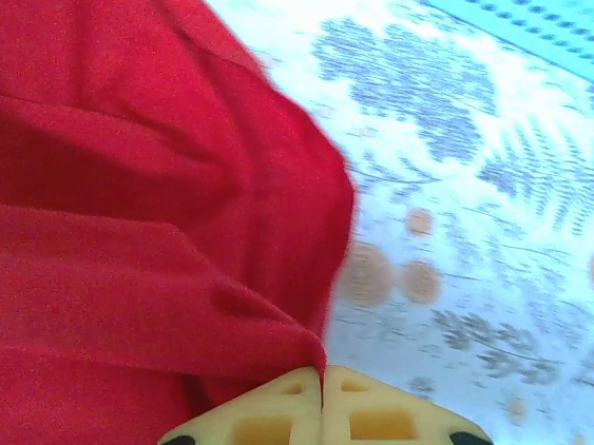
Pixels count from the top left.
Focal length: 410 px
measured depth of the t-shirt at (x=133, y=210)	20 centimeters
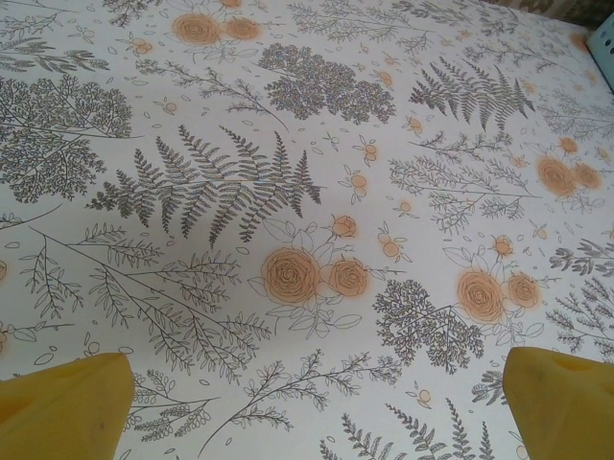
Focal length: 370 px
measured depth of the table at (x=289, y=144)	30 centimeters
